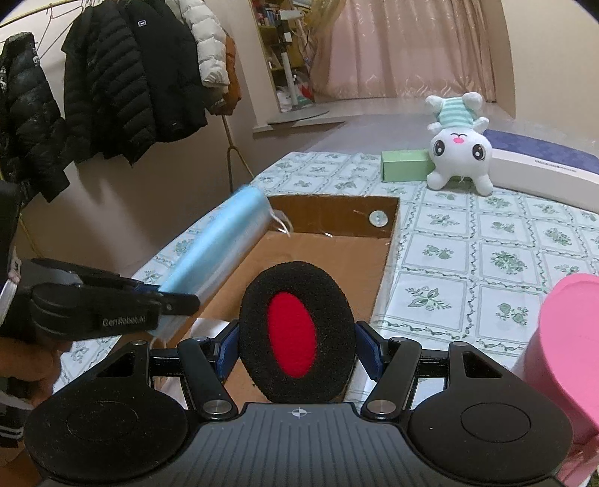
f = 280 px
Query: Tell me how far into the scene the spot at pixel x=437, y=67 sits, measured from the camera. I need it in meters. A rough figure will do.
Result: 1.4 m
Query: How far do you reckon the spot at pixel x=437, y=67 is from the spot at pixel x=142, y=214 in meters? A rough figure will do.
Result: 2.1 m
Query: Of the spot at pixel x=334, y=93 and the spot at pixel x=508, y=211, which has the smaller depth?
Result: the spot at pixel x=508, y=211
